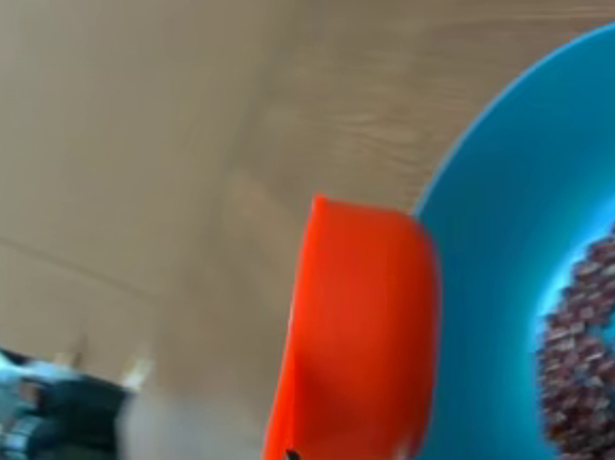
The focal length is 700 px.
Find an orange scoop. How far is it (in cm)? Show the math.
Location: (353, 392)
Edges: (286, 338), (432, 365)
Apparent size = √((432 − 286)² + (365 − 338)²) = 148 px
True size ≈ 2.8 cm
Depth = focal length × true size / apparent size = 700 × 2.8 / 148 = 13.2 cm
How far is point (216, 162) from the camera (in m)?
0.973
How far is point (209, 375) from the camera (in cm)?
76.0
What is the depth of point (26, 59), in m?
0.853
